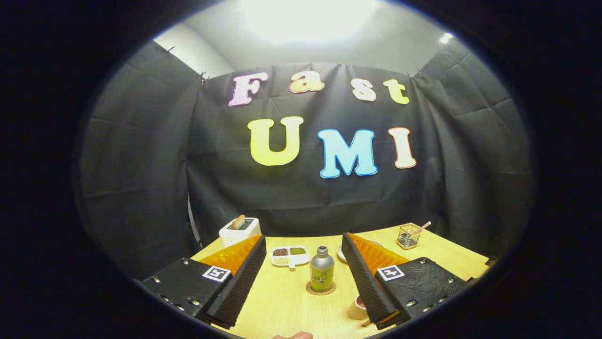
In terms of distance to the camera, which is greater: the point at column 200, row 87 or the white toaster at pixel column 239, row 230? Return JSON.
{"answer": "point at column 200, row 87"}
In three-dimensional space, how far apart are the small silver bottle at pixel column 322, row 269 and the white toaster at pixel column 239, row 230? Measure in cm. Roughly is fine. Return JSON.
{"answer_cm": 32}
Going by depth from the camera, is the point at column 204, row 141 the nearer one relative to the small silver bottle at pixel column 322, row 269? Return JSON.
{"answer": false}
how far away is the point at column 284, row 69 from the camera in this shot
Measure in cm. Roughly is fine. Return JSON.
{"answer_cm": 82}
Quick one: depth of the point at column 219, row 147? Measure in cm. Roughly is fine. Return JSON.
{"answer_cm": 78}
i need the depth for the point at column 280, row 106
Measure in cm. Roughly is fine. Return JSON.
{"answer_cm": 81}
